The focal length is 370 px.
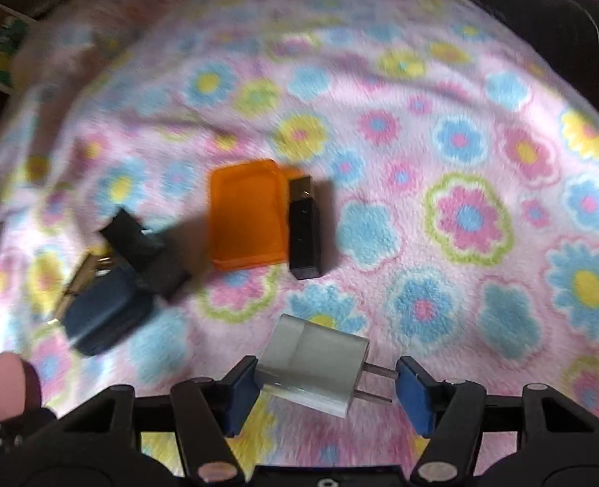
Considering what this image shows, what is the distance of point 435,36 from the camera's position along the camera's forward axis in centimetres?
38.5

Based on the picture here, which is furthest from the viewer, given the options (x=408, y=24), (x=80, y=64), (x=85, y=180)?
(x=80, y=64)

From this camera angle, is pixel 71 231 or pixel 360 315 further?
pixel 71 231

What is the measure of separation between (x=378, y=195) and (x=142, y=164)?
0.218 m

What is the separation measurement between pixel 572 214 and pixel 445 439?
0.259 metres

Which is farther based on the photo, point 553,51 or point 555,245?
point 553,51

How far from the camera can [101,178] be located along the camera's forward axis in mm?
333

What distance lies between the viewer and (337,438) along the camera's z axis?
0.189 meters

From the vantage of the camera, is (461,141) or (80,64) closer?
(461,141)

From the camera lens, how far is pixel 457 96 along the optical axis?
12.33 inches

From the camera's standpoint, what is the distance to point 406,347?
223 millimetres

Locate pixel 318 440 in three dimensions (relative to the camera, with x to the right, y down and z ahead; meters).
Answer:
(0.009, 0.109, 0.191)

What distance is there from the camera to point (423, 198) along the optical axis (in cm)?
27.5

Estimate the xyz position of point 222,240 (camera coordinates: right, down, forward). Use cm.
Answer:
(-5.9, -0.3, 28.6)

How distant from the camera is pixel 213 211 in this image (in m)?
0.291

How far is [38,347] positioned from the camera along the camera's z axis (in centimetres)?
26.3

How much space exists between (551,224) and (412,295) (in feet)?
0.409

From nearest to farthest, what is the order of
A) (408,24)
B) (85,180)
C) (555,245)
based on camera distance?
(555,245)
(85,180)
(408,24)

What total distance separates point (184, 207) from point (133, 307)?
0.315 feet

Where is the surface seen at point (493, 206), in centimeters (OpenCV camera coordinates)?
(14.5, -3.0, 25.8)

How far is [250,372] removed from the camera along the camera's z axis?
121 mm

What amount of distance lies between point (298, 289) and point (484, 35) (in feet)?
1.281

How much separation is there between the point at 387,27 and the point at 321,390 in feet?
1.444
